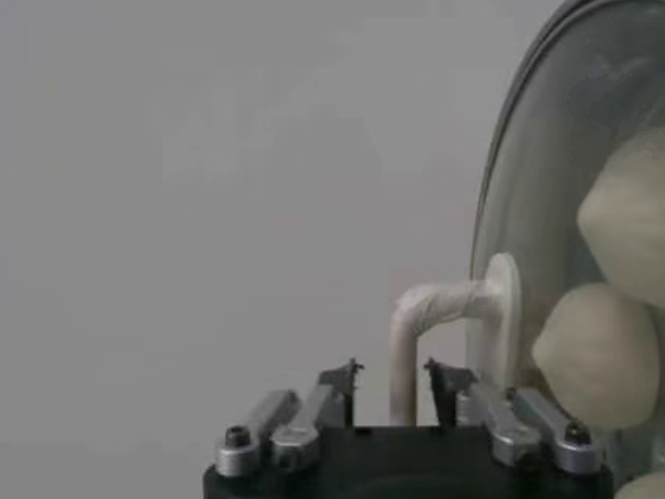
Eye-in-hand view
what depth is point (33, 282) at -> In camera coordinates, point (33, 282) has a depth of 51.8cm.
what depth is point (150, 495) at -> In camera coordinates, point (150, 495) has a depth of 53.6cm.
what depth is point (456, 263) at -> In camera coordinates, point (456, 263) has a depth of 50.3cm.
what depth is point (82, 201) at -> In camera coordinates, point (82, 201) has a depth of 50.9cm.
